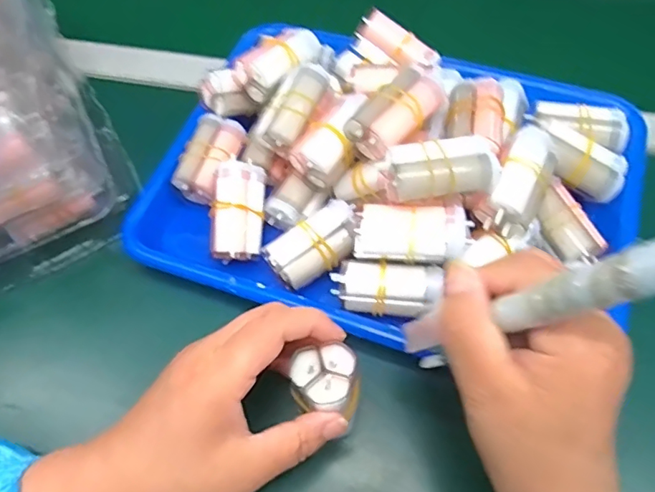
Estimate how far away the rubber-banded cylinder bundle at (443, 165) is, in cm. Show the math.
Opposite edges: (387, 177), (500, 164)
Actual size ~ 6.8 cm
Apparent size = sqrt((500 - 387)**2 + (177 - 164)**2) = 114 px
Focal length ~ 520 px
Distance = focal length * actual size / apparent size = 520 * 6.8 / 114 = 31.0 cm
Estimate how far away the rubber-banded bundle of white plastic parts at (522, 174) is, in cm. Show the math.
Opposite edges: (544, 131), (500, 234)
Actual size ~ 7.2 cm
Apparent size = sqrt((544 - 500)**2 + (234 - 131)**2) = 112 px
Distance = focal length * actual size / apparent size = 520 * 7.2 / 112 = 33.4 cm
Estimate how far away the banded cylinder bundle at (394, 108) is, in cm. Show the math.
Opposite edges: (354, 148), (434, 80)
Actual size ~ 6.9 cm
Apparent size = sqrt((434 - 354)**2 + (148 - 80)**2) = 105 px
Distance = focal length * actual size / apparent size = 520 * 6.9 / 105 = 34.2 cm
